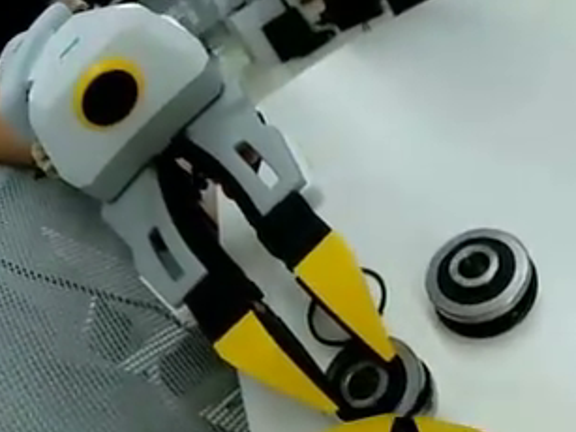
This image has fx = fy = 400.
**camera to the point at <492, 74> distance pls
A: 6.3 inches
B: 10.1 inches**
B

**camera to the point at <316, 40> distance pls
A: 113.2 inches
B: 57.6 inches
C: 436.3 inches
D: 222.2 inches**
A

**camera to the point at <248, 198> distance pls
A: 12.2 inches
B: 47.9 inches
C: 24.2 inches
D: 6.2 inches**
D

**camera to the point at <355, 246> distance pls
A: 15.4 inches
B: 8.4 inches**
B

**camera to the point at <336, 72> distance pls
A: 16.9 inches
B: 4.3 inches
C: 2.1 inches
D: 8.5 inches**
A

